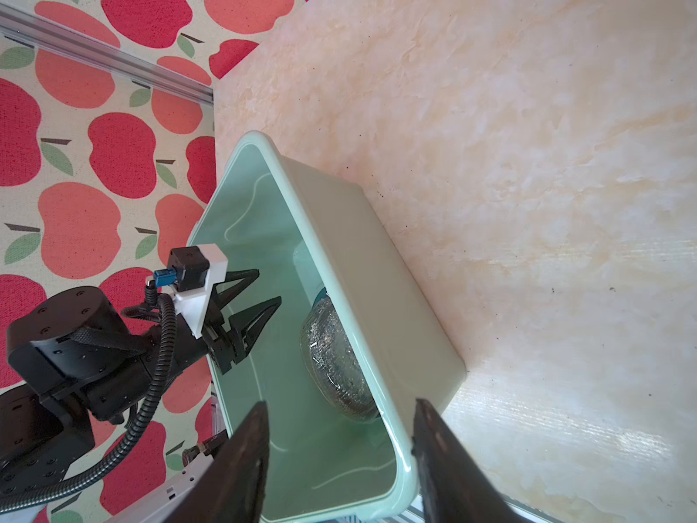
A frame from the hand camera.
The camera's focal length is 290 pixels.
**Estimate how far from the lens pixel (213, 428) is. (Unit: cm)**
81 cm

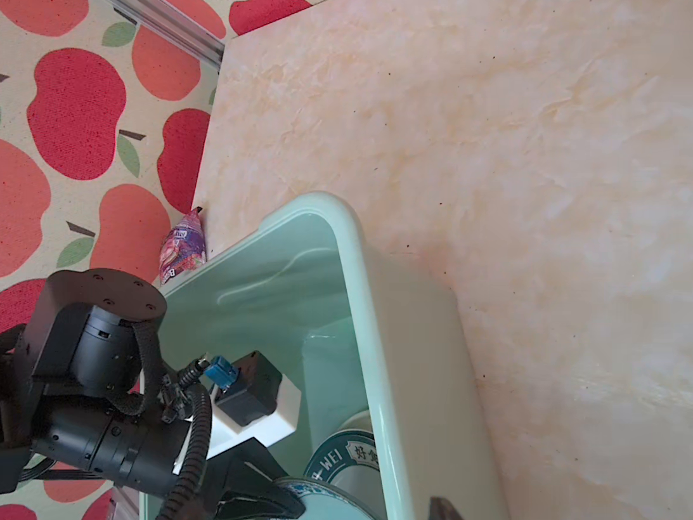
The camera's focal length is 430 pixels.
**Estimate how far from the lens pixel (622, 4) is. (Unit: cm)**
38 cm

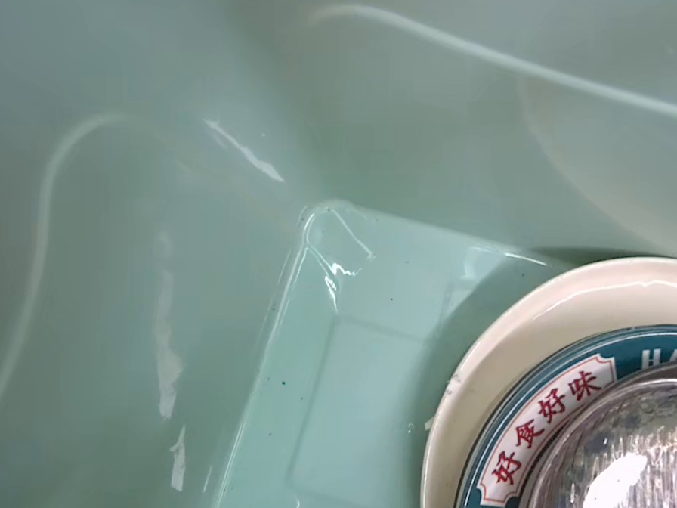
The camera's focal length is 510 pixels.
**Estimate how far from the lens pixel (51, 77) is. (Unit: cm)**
14 cm

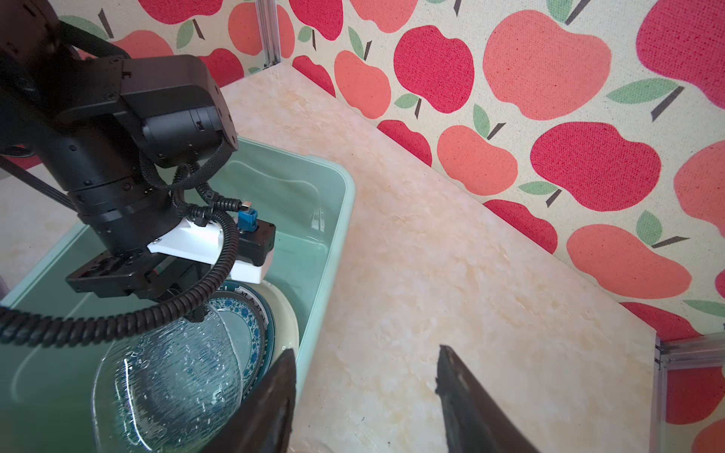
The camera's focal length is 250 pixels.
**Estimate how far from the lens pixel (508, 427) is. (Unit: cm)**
6 cm

